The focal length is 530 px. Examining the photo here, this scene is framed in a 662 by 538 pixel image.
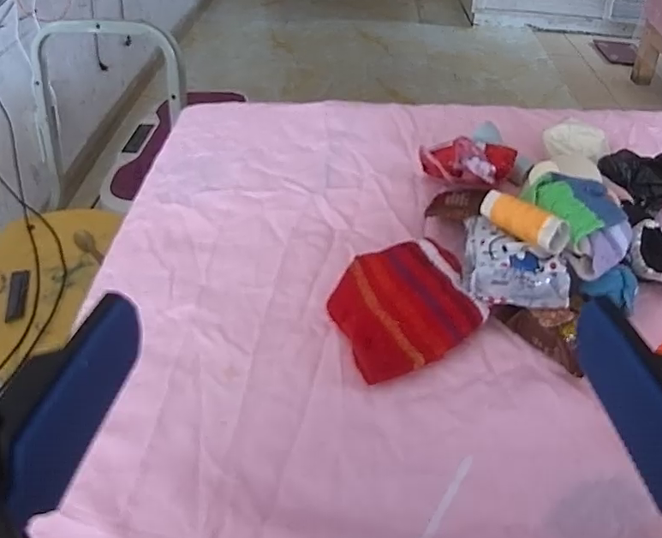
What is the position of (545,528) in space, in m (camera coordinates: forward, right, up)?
(0.191, 0.087, -0.114)

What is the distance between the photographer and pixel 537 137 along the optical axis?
15.40 inches

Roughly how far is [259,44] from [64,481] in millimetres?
2434

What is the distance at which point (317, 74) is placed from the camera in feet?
6.647

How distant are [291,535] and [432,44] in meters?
2.349

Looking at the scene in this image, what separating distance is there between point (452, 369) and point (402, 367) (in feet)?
0.088

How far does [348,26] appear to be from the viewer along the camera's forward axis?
7.740ft

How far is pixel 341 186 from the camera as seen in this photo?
354 mm

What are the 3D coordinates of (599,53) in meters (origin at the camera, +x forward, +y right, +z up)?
(2.167, 1.310, 0.996)

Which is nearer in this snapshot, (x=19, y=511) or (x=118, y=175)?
(x=19, y=511)

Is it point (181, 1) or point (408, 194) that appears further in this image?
point (181, 1)

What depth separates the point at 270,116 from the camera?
416 millimetres

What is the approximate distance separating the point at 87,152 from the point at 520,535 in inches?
66.45

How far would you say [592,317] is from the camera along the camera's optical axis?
0.333 feet

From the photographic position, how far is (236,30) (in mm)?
2372

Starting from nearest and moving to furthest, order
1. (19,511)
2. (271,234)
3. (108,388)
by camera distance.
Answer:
1. (19,511)
2. (108,388)
3. (271,234)

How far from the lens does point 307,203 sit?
34.3 centimetres

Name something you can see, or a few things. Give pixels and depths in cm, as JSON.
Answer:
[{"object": "red striped cloth", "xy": [404, 321], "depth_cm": 25.7}, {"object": "wrinkled pink cloth", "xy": [263, 458], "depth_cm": 22.4}]
